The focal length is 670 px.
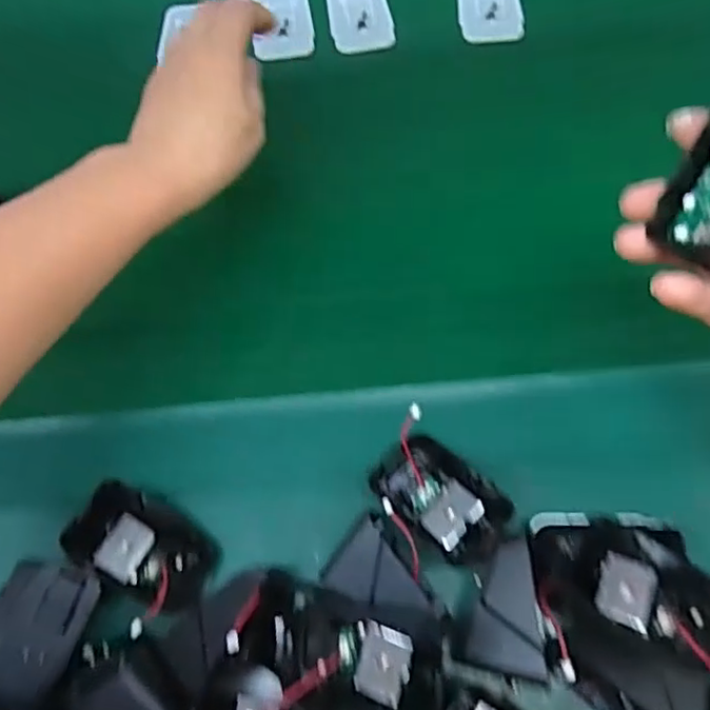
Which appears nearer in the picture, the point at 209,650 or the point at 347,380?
the point at 209,650

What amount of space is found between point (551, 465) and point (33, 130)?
1302mm

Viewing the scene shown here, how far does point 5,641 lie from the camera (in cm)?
29.6

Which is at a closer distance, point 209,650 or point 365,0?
point 209,650

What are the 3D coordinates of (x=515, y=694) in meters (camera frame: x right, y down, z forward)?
(0.077, 0.163, 0.321)

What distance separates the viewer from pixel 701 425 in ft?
1.250

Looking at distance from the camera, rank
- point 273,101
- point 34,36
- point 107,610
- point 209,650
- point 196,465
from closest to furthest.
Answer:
point 209,650 → point 107,610 → point 196,465 → point 273,101 → point 34,36

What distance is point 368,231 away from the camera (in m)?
0.515

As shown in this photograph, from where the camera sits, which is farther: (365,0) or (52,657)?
(365,0)

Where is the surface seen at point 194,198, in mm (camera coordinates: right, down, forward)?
(-80, -77, 333)

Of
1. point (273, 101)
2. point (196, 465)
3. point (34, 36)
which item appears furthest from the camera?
point (34, 36)

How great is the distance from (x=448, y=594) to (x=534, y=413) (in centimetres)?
12.6

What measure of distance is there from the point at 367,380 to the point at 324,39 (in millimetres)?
258

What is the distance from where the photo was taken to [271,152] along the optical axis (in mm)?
480

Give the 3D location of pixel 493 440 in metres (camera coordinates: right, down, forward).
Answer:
(0.085, 0.052, 0.410)

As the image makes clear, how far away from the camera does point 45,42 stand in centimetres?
134.3

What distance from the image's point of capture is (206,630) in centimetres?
30.6

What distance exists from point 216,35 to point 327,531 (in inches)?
10.61

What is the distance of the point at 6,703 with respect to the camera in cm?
29.1

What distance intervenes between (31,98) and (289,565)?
1321 millimetres

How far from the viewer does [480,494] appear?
13.17 inches

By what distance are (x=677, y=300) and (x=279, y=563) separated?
23.1cm

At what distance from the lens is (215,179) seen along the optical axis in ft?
1.113
